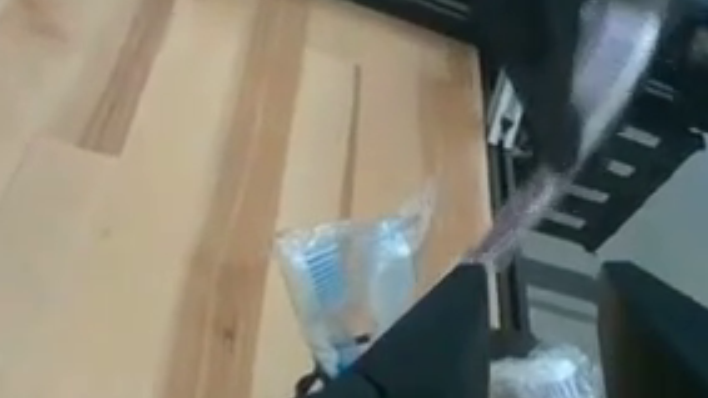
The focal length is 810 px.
<question>Looking at this photo, what's the depth of the point at <98, 193>?
(A) 448 mm (B) 320 mm</question>
<answer>(A) 448 mm</answer>
<question>Looking at this photo, what's the depth of the point at <341, 249>?
(A) 248 mm (B) 134 mm</question>
<answer>(A) 248 mm</answer>
<question>Looking at this photo, what's the depth of the point at <226, 78>?
(A) 2199 mm (B) 4467 mm (C) 533 mm (D) 1083 mm</question>
<answer>(C) 533 mm</answer>
<question>Looking at this photo, what's the depth of the point at <561, 231>?
(A) 411 mm (B) 209 mm (C) 811 mm</question>
<answer>(C) 811 mm</answer>
<question>Looking at this photo, what's the depth of the point at <461, 366>?
(A) 137 mm (B) 252 mm (C) 75 mm</question>
<answer>(C) 75 mm</answer>
<question>Looking at this photo, what's the depth of the point at <71, 131>?
(A) 214 mm (B) 98 mm (C) 466 mm (D) 1014 mm</question>
<answer>(C) 466 mm</answer>
